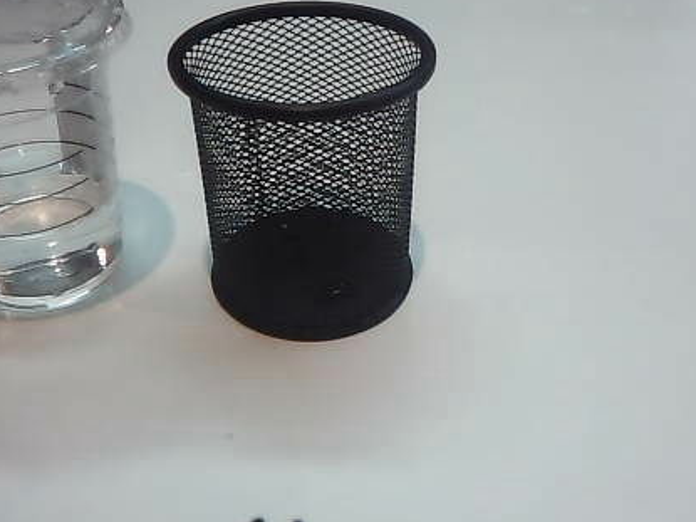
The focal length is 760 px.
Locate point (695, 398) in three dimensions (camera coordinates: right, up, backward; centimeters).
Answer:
(12.1, -4.8, -26.7)

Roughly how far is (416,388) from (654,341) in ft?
0.312

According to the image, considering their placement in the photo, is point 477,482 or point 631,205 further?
point 631,205

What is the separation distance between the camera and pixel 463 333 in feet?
0.958

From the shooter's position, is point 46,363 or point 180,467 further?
point 46,363

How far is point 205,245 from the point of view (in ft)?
1.091

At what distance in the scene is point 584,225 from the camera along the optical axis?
0.346 metres

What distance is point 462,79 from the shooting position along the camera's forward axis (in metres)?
0.460

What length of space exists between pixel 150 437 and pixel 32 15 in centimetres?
14.5

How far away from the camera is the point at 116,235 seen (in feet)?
1.014

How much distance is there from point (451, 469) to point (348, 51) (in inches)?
5.98

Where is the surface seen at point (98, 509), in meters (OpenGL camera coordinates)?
(-0.075, -0.075, -0.232)

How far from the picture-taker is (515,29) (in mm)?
521

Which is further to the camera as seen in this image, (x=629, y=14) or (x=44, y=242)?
(x=629, y=14)

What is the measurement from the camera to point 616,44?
50.2 centimetres

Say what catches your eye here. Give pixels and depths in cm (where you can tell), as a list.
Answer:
- black mesh holder [302,177]
- table [609,361]: 28.1 cm

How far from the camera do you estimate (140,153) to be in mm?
391

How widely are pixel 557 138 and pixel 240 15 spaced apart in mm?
196
